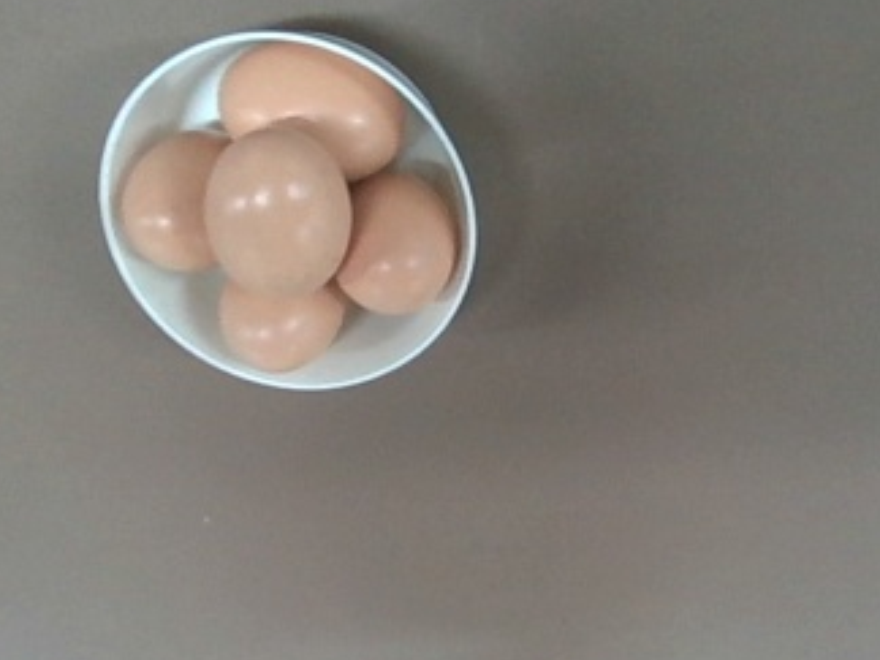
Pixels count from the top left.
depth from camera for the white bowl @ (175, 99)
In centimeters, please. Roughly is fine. It's 33 cm away.
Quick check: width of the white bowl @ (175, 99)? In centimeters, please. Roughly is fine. Around 12 cm across.
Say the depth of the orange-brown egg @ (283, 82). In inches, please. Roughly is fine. 12 in, roughly.
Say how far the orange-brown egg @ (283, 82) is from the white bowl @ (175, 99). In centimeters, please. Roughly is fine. Roughly 5 cm in a straight line.
